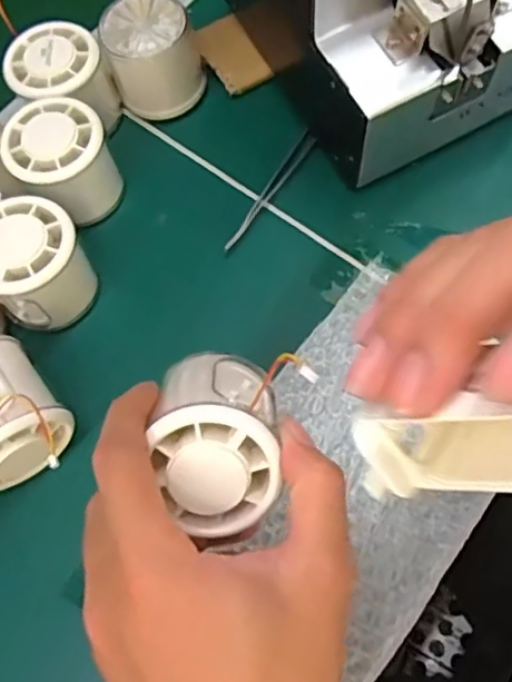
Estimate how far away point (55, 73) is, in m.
0.397
